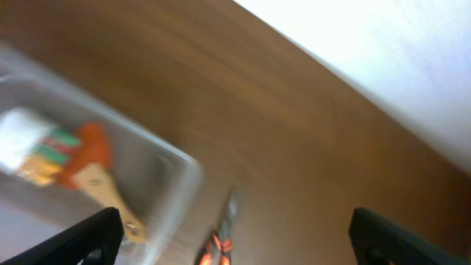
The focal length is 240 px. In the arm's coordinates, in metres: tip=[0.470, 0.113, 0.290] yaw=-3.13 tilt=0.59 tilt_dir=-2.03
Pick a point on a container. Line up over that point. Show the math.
Container: at (156, 172)
Spot straight below the gripper: (180, 169)
Offset right in the image ~ -0.036 m
Offset up in the image ~ -0.004 m
Image right, in the arm's axes = (cos(yaw), sin(yaw)) = (cos(-3.13), sin(-3.13)) = (-1.000, -0.012)
Image up, in the arm's axes = (-sin(yaw), cos(yaw)) = (0.012, -1.000)
Move = offset right * image right + offset up * image up = -0.036 * (-1.000, -0.012) + (-0.004) * (0.012, -1.000) = (0.036, 0.004) m
New position = tip + move = (0.470, 0.113) + (0.036, 0.004) = (0.506, 0.117) m
Distance to move = sqrt(0.036**2 + 0.004**2) = 0.036 m
Already lined up (within 0.02 m)? 0.036 >= 0.02, so no
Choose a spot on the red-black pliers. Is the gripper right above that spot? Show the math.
Red-black pliers: at (218, 244)
Spot straight below the gripper: (180, 169)
Offset right in the image ~ 0.063 m
Offset up in the image ~ -0.122 m
Image right, in the arm's axes = (cos(yaw), sin(yaw)) = (cos(-3.13), sin(-3.13)) = (-1.000, -0.012)
Image up, in the arm's axes = (-sin(yaw), cos(yaw)) = (0.012, -1.000)
Move = offset right * image right + offset up * image up = 0.063 * (-1.000, -0.012) + (-0.122) * (0.012, -1.000) = (-0.064, 0.121) m
New position = tip + move = (0.470, 0.113) + (-0.064, 0.121) = (0.406, 0.234) m
Distance to move = sqrt((-0.064)**2 + 0.121**2) = 0.137 m
Lined up (within 0.02 m)? 0.137 >= 0.02, so no
